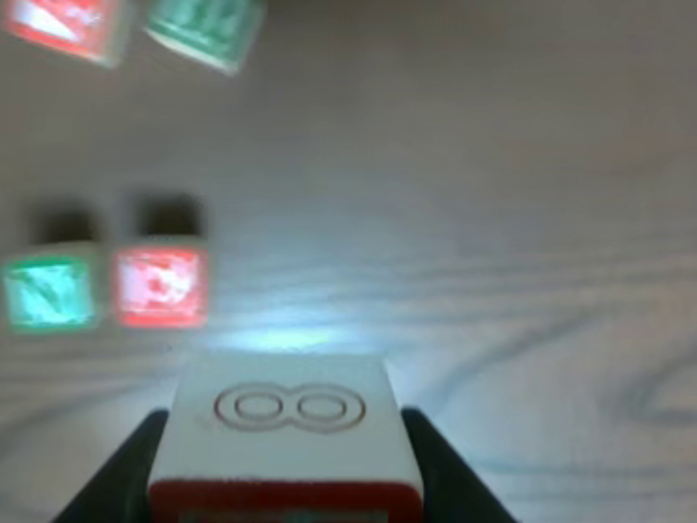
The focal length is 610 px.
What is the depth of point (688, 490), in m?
0.28
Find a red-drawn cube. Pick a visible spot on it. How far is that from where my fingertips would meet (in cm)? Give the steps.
Where the fingertips would meet: pixel (266, 447), depth: about 9.5 cm
Red-drawn cube: pixel (162, 283), depth: about 23.5 cm
Ahead = object depth - fingertip depth = 23.5 - 9.5 = 14.0 cm
Right of the fingertips: about -4.1 cm
Down from the fingertips: about -1.4 cm
Straight-line distance = sqrt(ahead^2 + right^2 + down^2) = sqrt(14.0^2 + (-4.1)^2 + (-1.4)^2) = 14.7 cm
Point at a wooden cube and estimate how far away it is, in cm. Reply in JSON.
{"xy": [66, 4], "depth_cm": 21.8}
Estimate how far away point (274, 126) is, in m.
0.25
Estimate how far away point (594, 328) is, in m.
0.27
